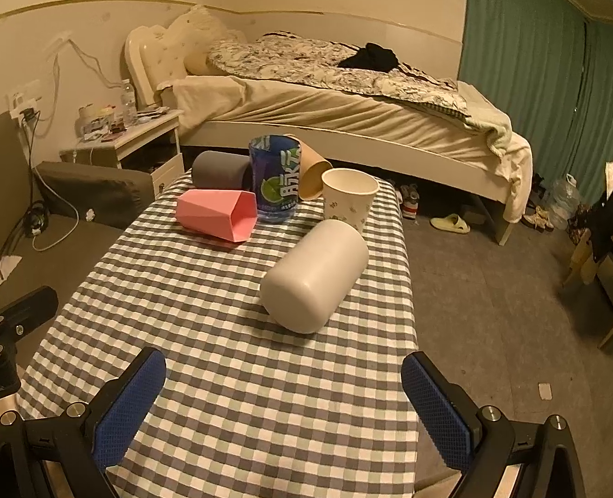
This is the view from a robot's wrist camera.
### If I'm looking through this camera, how far away is the checked table at (285,443)? Answer in a sentence.
It's 0.182 meters away.

### At what distance from the camera does the surface at (454,422) appear? Answer in a sentence.
The camera is 0.064 meters from the surface at (454,422).

### How far do you reckon the checked table at (285,443) is from the surface at (270,283)? Tell me briefly.
approx 0.135 meters

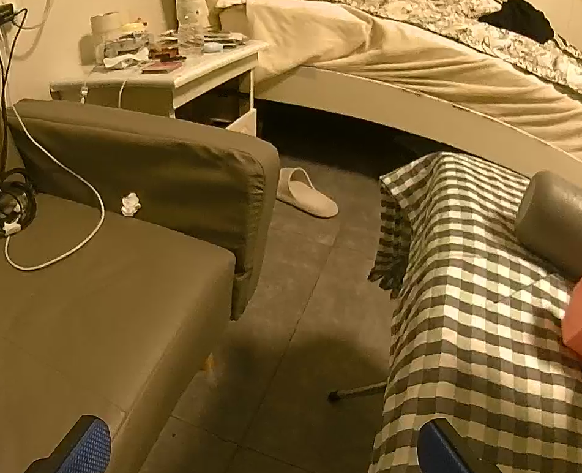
### If I'm looking through this camera, how far away is the grey sofa at (44,287)? Answer in a sentence.
It's 0.459 meters away.

### At what distance from the camera does the bed at (430,54) appear? Answer in a sentence.
The camera is 0.994 meters from the bed at (430,54).

### How far do you reckon the bed at (430,54) is from the grey sofa at (44,287)? Tell me briefly.
approx 1.130 meters

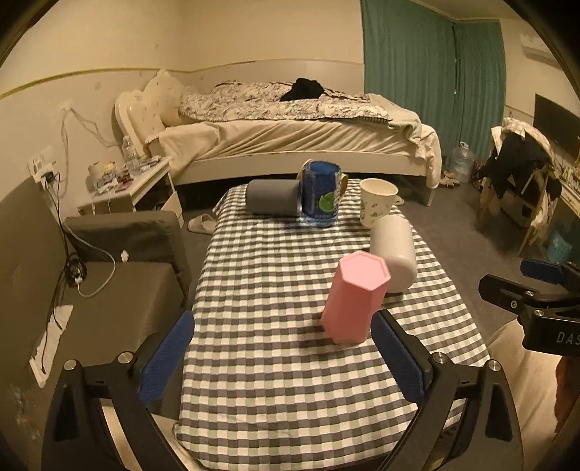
### If I'm looking through this camera, how far away is the paper cup at (378,201)? Answer in a sentence.
It's 0.366 meters away.

### At what distance from the camera does the white cup at (394,254) appear? Answer in a sentence.
The camera is 0.264 meters from the white cup at (394,254).

### How far do you reckon the nightstand at (134,185) is from the dark seat at (121,266)? Tell me briefly.
approx 0.395 meters

